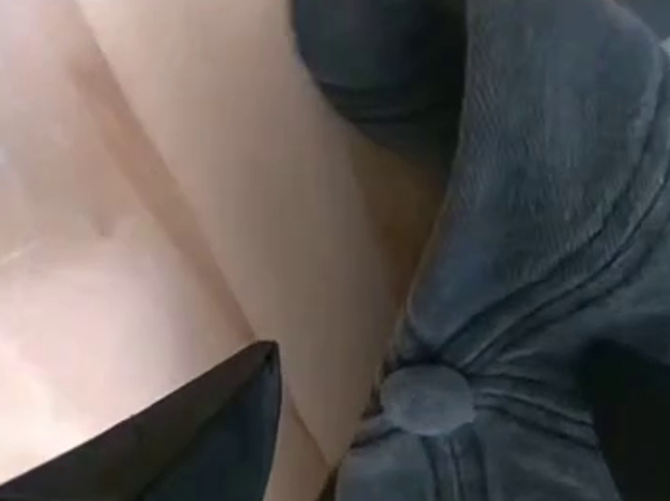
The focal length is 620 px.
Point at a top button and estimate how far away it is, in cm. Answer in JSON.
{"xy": [429, 400], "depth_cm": 10.4}
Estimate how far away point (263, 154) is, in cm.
15.3
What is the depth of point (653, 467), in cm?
8.6
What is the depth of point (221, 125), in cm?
14.3
